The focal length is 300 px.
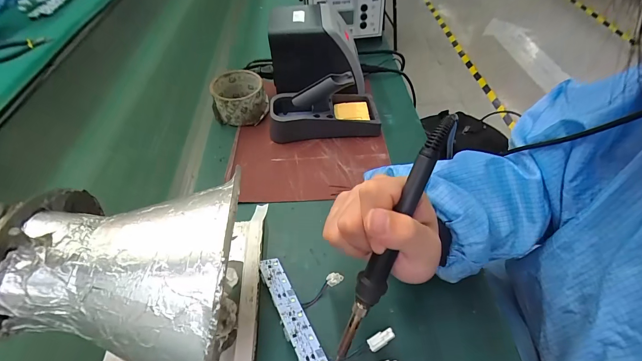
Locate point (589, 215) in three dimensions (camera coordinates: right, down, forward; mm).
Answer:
(258, 34, 291)

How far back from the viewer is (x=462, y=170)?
1.067 ft

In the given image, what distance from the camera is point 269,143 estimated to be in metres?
0.472

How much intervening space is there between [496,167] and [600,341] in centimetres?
18.3

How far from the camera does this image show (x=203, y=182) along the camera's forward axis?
0.423m

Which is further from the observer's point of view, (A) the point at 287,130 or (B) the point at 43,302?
(A) the point at 287,130

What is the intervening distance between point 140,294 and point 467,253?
9.92 inches

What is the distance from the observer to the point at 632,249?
251mm

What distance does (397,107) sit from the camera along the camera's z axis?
0.530 meters

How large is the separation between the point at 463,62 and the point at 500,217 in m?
2.049

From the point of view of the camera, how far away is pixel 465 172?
32.4cm

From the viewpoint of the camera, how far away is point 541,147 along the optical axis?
1.061 feet

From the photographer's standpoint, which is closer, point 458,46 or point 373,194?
point 373,194

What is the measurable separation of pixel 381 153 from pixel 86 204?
14.06 inches

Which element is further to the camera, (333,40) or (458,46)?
(458,46)

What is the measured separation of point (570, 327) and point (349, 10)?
24.22 inches

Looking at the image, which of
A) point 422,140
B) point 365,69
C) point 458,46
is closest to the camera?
point 422,140

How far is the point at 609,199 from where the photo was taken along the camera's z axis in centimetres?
27.5

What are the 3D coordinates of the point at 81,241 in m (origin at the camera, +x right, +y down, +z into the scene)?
(-0.145, 0.037, 0.184)

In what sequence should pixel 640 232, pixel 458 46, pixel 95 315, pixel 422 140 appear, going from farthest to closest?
pixel 458 46 → pixel 422 140 → pixel 640 232 → pixel 95 315

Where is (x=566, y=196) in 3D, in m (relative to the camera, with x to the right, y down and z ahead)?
(0.256, 0.017, 0.317)

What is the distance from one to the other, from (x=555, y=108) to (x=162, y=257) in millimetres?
427

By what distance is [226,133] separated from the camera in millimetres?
499
